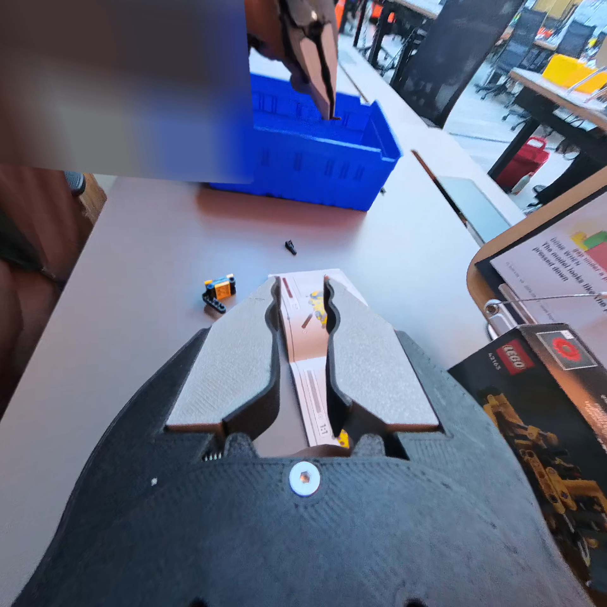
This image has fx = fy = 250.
depth to the spot at column 269, row 237:
36.4 cm
depth of the spot at column 392, row 337:
9.1 cm
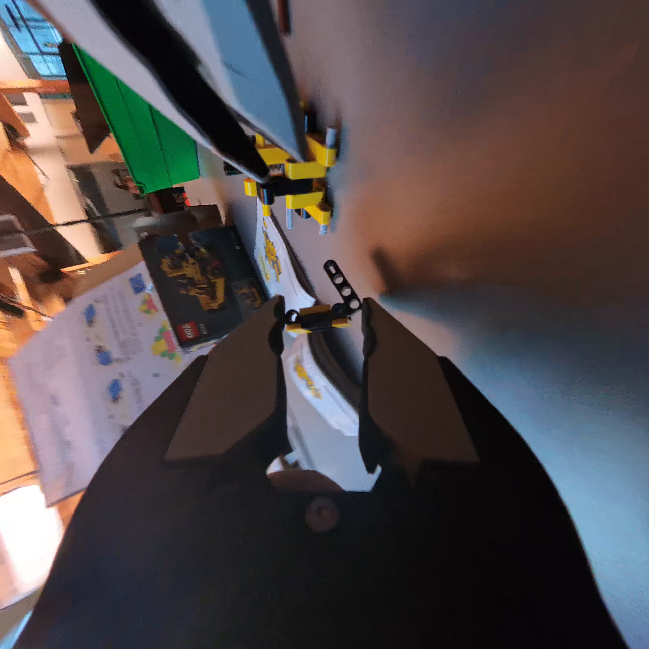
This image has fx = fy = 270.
depth to the spot at column 635, row 631:
9.2 cm
depth of the spot at column 388, row 546:
4.6 cm
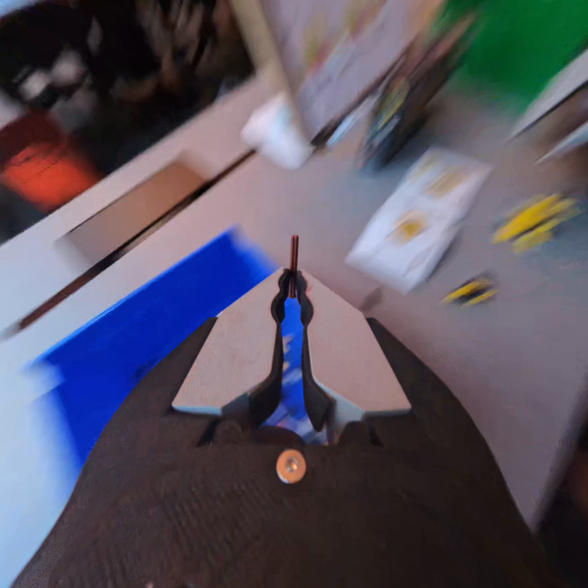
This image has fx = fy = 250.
depth to the spot at column 307, row 198:
41.2 cm
depth of the spot at column 468, row 421:
6.2 cm
